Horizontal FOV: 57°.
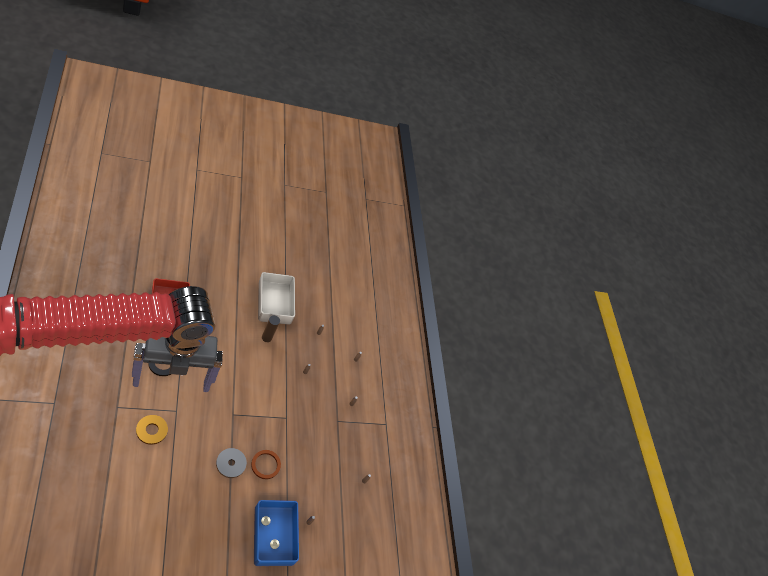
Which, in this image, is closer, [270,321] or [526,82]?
[270,321]

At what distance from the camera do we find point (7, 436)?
148.4cm

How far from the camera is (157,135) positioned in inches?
81.61

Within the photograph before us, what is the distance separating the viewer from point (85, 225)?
1825 millimetres

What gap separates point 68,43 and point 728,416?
3678 mm

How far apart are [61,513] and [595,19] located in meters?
5.126

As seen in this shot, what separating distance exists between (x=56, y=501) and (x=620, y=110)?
14.114ft

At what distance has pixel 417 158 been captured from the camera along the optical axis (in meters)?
3.758

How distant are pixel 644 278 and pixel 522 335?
3.211 feet

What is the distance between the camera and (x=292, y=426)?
1.717m

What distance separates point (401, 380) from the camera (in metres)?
1.898

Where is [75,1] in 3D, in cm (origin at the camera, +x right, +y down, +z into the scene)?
(-153.7, -142.8, 351.9)

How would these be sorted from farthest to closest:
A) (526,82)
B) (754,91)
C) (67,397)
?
(754,91) > (526,82) > (67,397)

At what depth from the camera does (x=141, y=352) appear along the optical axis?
1324 millimetres

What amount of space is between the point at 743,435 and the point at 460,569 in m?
2.415

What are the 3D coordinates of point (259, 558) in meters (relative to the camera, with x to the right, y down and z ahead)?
(-0.268, 0.583, 1.521)

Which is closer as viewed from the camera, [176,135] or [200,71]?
[176,135]

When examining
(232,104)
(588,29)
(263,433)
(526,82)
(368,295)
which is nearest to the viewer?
(263,433)

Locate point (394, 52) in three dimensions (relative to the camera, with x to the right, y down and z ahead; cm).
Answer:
(6.3, -140.4, 420.9)

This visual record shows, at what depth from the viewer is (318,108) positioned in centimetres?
370.5

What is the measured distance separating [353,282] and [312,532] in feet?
2.351

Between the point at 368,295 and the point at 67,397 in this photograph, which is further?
the point at 368,295

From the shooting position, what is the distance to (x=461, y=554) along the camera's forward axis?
166.8 cm
